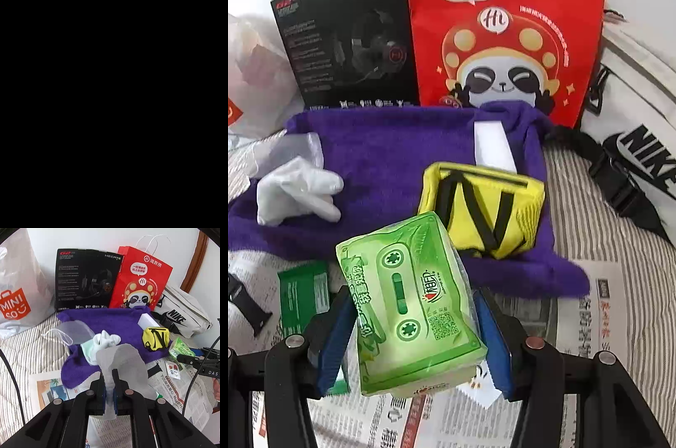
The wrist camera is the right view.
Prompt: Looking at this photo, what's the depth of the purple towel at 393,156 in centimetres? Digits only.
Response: 31.0

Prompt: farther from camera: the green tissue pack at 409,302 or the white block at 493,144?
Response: white block

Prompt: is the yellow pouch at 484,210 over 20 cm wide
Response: No.

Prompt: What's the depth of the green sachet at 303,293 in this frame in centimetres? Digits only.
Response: 21.8

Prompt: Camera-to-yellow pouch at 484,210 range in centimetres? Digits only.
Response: 20.6

